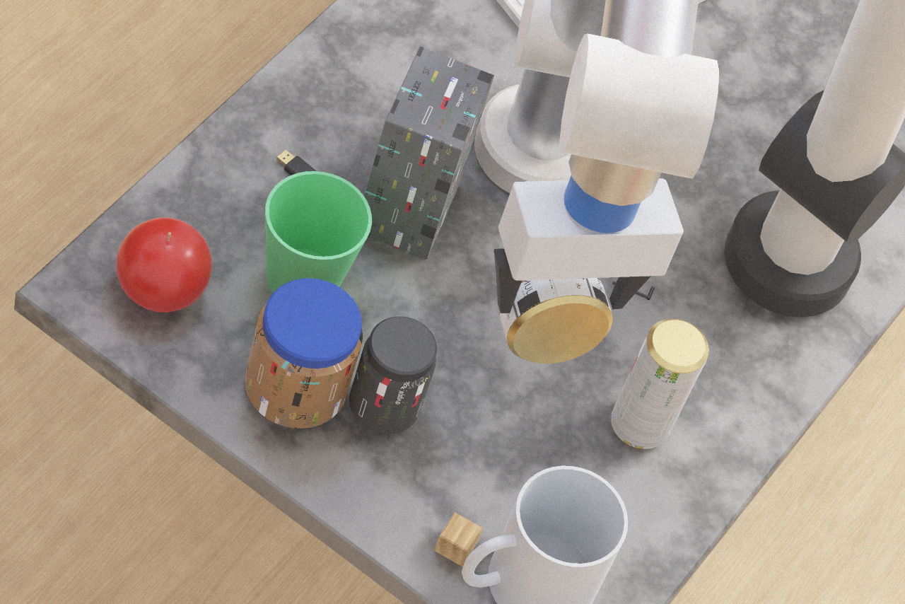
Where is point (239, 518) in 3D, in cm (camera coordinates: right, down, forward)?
(-24.1, 24.5, 299.1)

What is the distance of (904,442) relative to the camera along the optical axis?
10.564ft

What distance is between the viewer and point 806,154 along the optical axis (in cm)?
225.6

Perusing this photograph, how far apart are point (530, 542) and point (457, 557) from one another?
11.5cm

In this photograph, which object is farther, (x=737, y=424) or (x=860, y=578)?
(x=860, y=578)

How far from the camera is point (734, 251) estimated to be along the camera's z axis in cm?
237.6

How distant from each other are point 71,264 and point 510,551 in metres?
0.468

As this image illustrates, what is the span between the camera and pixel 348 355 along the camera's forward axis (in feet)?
7.067

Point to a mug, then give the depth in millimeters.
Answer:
[561, 529], 2197 millimeters

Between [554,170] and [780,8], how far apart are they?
1.158 ft

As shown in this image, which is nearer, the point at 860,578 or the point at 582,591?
the point at 582,591

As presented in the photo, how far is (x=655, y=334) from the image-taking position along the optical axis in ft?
7.151

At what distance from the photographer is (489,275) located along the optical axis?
2.347 meters

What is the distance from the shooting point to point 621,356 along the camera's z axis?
2325 mm

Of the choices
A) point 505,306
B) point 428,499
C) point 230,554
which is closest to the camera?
point 505,306

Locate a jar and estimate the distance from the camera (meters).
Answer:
[393, 375], 2.158 meters

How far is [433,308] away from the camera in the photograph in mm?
2316

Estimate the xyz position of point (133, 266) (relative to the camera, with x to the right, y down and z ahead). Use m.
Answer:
(-0.267, -0.029, 2.210)

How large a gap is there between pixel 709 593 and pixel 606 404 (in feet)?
2.668
